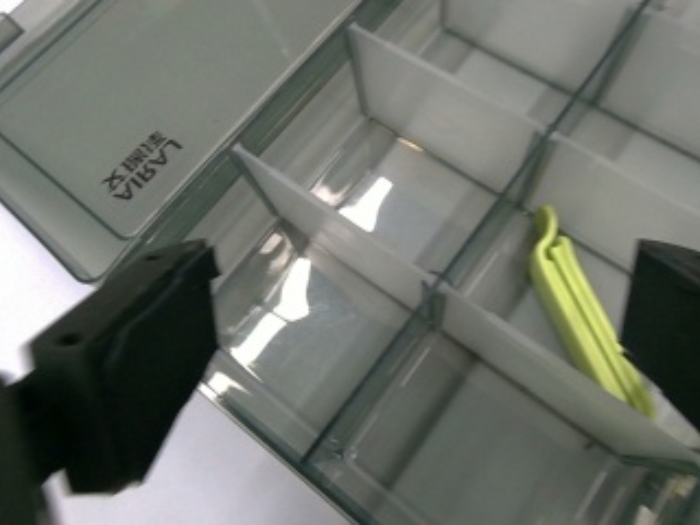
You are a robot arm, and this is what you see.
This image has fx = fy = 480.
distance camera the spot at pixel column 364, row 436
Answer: 134mm
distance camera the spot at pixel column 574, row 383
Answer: 95mm
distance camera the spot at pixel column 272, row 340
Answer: 148mm
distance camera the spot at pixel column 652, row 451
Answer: 99mm
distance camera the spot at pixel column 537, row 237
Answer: 144mm
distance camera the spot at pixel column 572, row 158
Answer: 115mm
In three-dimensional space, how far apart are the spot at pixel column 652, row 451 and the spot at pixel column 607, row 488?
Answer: 28mm
